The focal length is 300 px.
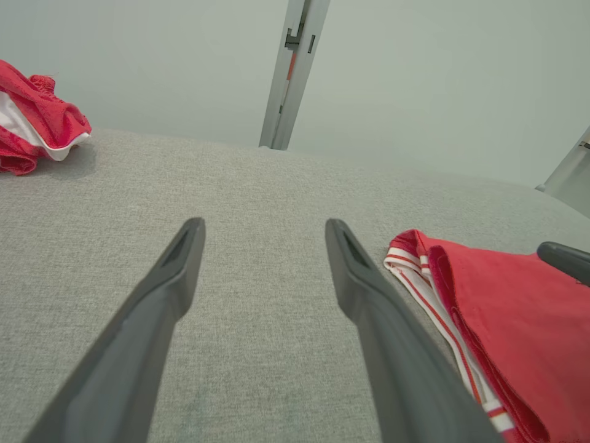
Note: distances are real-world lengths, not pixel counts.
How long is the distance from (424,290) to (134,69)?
0.630 m

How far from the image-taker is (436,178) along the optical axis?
0.497 metres

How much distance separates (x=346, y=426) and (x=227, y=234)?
154mm

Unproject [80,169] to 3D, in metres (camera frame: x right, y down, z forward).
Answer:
(-0.210, -0.051, 0.265)

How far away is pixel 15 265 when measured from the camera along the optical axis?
17.1cm

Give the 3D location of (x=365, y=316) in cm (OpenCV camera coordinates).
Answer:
(1.7, 2.3, 7.7)

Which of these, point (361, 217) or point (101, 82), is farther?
point (101, 82)

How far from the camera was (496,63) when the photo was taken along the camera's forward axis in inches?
29.91

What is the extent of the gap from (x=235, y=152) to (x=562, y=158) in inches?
44.69

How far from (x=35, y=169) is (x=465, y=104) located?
3.027ft

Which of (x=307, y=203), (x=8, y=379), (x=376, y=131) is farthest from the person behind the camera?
(x=376, y=131)

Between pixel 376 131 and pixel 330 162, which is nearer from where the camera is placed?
pixel 330 162

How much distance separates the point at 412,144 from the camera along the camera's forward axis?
2.786ft

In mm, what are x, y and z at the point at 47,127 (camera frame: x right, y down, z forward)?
(-210, -80, 223)

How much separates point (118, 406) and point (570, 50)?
113.7 cm

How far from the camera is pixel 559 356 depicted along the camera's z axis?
0.710 feet

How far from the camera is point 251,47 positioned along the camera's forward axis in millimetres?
588

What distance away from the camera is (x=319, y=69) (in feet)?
2.158

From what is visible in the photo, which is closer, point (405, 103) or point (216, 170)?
point (216, 170)

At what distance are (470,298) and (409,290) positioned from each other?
4.2cm

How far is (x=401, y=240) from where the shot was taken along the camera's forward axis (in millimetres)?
282

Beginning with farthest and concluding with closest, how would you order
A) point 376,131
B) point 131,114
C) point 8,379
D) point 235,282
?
point 376,131 → point 131,114 → point 235,282 → point 8,379

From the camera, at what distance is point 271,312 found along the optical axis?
205 mm
